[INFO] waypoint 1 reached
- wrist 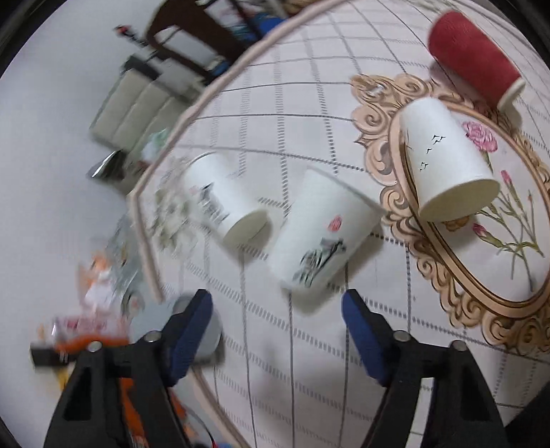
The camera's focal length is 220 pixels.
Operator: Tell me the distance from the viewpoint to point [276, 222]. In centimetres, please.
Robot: It's 24.5 cm away.
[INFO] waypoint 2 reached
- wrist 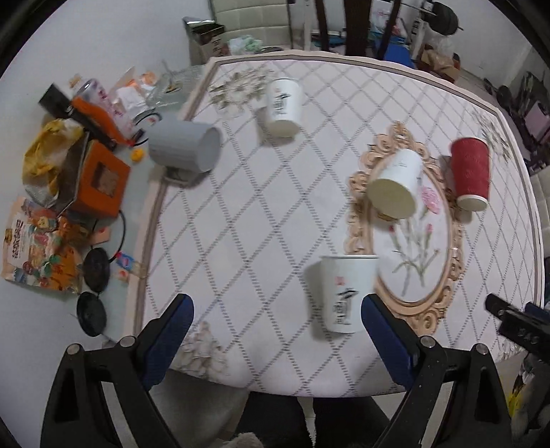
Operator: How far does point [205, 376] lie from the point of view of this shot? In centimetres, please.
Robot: Estimated at 25.1 cm.
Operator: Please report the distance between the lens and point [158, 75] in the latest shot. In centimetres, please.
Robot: 42.9 cm or so.
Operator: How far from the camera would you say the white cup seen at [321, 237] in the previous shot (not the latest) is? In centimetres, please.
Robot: That's 16.0 cm.
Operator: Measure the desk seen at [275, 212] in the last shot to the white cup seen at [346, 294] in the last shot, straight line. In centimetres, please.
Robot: Approximately 15.2 cm.
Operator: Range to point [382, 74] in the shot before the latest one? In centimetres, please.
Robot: Around 20.8 cm.
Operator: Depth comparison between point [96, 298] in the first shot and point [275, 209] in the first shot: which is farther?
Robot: The farther one is point [96, 298] in the first shot.
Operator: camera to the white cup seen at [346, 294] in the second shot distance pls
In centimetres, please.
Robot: It's 21.3 cm away.
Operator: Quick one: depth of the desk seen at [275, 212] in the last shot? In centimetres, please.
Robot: Around 31.0 cm.
